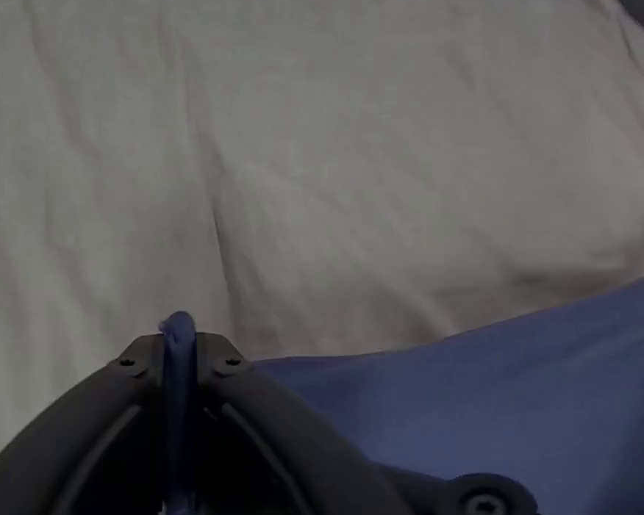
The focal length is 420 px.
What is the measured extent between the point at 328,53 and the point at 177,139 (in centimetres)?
21.5

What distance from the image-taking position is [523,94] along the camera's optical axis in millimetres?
476

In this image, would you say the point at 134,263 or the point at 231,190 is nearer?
the point at 134,263

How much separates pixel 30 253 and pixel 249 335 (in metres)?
0.17

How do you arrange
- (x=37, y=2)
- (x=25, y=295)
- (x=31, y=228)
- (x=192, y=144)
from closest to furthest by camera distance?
(x=25, y=295) → (x=31, y=228) → (x=192, y=144) → (x=37, y=2)

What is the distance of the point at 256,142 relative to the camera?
1.150 ft

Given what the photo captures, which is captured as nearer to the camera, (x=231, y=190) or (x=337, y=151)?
(x=231, y=190)

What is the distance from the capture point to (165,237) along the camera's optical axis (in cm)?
28.6

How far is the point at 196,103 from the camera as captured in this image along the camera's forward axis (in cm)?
36.1

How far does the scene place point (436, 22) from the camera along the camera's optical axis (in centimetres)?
53.2

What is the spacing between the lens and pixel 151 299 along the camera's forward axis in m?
0.26

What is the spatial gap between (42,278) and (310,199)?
0.21 metres

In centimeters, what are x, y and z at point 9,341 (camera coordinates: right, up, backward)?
(-19.6, -6.8, -22.1)

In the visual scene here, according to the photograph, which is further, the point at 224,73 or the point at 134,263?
the point at 224,73

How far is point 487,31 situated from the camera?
552 millimetres

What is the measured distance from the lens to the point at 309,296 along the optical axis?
0.29 m

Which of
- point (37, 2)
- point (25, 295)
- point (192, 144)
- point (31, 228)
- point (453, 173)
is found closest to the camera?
point (25, 295)

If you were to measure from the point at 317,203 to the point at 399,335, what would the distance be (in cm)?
11.9

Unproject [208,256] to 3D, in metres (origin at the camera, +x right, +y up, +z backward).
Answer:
(-0.078, 0.000, -0.287)

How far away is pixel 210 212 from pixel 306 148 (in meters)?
0.11

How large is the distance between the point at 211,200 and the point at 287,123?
0.11m

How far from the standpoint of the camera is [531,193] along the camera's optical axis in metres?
0.39

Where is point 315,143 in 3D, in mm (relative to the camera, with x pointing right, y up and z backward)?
(-3, 99, -363)
